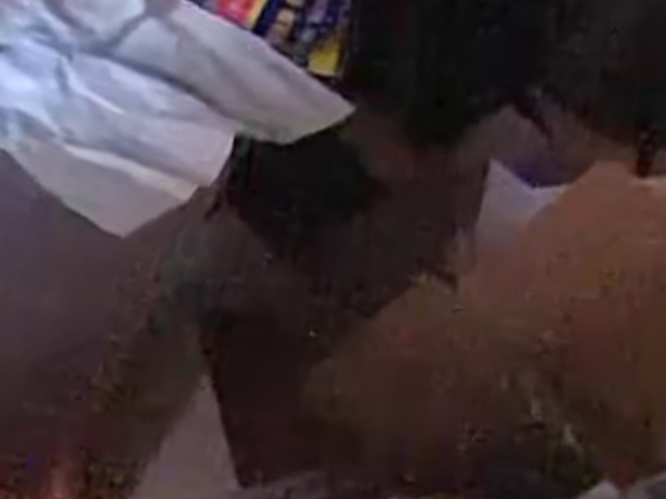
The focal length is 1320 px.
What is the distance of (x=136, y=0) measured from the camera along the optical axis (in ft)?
2.20

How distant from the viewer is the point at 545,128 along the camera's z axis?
1.05m

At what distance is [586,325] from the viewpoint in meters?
0.80

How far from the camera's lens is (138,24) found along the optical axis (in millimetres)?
664

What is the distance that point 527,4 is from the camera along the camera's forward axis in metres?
1.16

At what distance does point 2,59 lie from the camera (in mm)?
632

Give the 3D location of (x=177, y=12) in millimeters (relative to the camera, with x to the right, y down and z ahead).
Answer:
(-82, -125, 691)

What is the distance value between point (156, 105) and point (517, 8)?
0.61m

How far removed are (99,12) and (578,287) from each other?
1.059 ft

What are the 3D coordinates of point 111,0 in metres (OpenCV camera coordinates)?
(-0.115, -0.128, 0.671)

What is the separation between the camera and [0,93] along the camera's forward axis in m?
0.61

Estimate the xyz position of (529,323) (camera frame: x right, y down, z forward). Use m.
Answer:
(0.114, 0.043, 0.799)

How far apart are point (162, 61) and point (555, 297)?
0.28m

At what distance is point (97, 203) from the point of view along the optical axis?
58.7 cm

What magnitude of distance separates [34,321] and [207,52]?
0.20 m

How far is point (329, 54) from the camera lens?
700 mm

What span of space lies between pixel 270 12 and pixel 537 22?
0.48 metres
